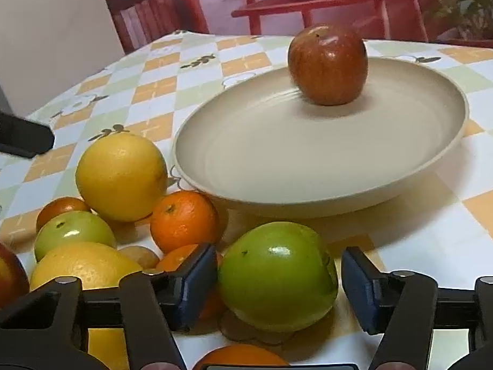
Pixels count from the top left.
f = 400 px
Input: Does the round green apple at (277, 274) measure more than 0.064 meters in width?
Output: No
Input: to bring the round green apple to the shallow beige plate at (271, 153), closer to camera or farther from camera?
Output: farther
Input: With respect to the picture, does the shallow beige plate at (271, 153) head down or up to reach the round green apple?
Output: down
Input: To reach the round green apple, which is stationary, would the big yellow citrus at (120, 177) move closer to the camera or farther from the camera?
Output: closer
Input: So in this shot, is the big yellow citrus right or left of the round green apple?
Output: left
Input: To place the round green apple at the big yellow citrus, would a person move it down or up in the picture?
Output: up
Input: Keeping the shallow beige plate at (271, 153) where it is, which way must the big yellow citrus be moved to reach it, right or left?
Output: right
